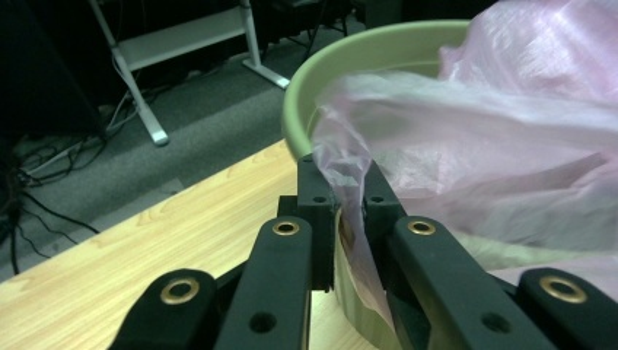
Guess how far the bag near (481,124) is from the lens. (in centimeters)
16.7
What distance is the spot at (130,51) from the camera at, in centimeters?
160.7
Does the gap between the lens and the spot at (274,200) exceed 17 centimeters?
yes
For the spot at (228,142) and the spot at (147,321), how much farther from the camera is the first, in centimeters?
152.2
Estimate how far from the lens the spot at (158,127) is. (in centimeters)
164.6
